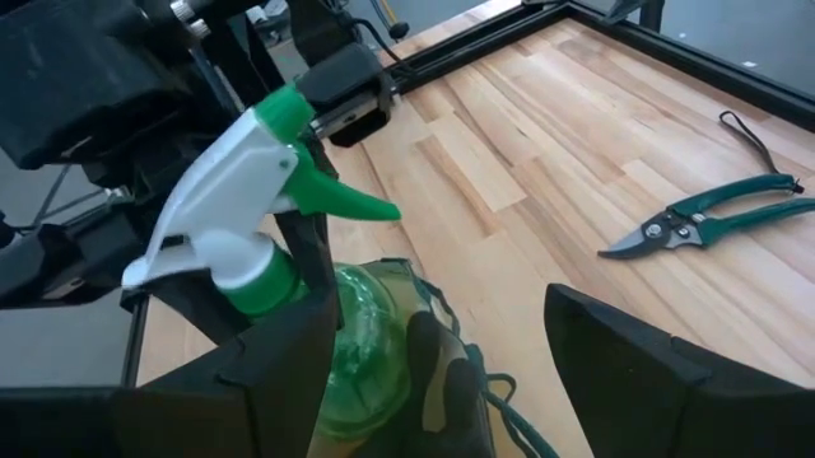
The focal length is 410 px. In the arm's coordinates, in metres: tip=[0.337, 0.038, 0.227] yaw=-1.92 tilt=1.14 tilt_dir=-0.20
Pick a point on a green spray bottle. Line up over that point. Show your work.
Green spray bottle: at (363, 333)
Going straight down, the gripper lands: below the image
Error right in the image ≈ -0.053 m
Error up in the image ≈ 0.037 m
Image right, in the arm's axes = (cos(yaw), sin(yaw)) = (cos(-1.92), sin(-1.92)) = (-0.342, -0.940)
Image up, in the arm's axes = (-sin(yaw), cos(yaw)) = (0.940, -0.342)
Move = error right × image right + error up × image up = -0.053 × (-0.342, -0.940) + 0.037 × (0.940, -0.342) = (0.053, 0.037) m
Goal = tip + move = (0.337, 0.038) + (0.053, 0.037) = (0.390, 0.075) m
Distance to move = √(0.053² + 0.037²) = 0.065 m
Lined up already (within 0.02 m)? 0.065 ≥ 0.02, so no
